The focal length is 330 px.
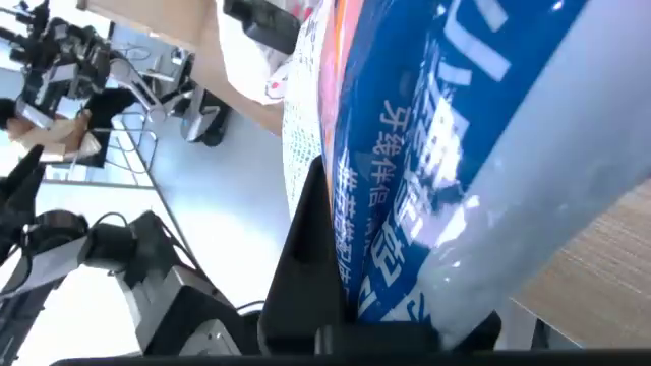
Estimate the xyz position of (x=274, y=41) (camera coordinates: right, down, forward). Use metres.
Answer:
(-0.082, -0.228, 0.540)

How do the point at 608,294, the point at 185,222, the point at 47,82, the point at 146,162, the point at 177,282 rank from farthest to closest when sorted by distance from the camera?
the point at 146,162 → the point at 185,222 → the point at 47,82 → the point at 177,282 → the point at 608,294

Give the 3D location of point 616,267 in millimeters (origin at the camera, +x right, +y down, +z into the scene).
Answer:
(234, 70, 266)

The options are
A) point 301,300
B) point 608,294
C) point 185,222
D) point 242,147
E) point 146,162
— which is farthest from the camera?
point 146,162

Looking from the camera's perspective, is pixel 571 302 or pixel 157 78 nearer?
pixel 571 302

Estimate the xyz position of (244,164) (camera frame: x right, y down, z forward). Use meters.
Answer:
(-0.476, -0.102, 1.979)

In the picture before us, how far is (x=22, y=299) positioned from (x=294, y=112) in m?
0.671

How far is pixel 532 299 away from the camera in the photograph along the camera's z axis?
0.305 meters

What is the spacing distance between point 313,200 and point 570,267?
30.1 centimetres

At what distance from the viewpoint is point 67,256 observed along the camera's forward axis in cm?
54.5

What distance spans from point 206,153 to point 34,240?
188.2cm

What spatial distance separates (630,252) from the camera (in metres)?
0.261

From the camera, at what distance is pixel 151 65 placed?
3.055m

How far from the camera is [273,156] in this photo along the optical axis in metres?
1.785

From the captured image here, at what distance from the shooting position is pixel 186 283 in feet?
1.627

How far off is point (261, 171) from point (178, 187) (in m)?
1.121

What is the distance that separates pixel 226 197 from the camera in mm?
2085

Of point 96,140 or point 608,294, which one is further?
point 96,140

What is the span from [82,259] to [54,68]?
4.258 feet

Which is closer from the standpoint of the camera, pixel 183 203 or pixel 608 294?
pixel 608 294

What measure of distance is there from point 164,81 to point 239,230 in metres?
1.592

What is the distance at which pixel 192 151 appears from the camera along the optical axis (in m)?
2.500

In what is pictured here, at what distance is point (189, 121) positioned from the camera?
2069 mm
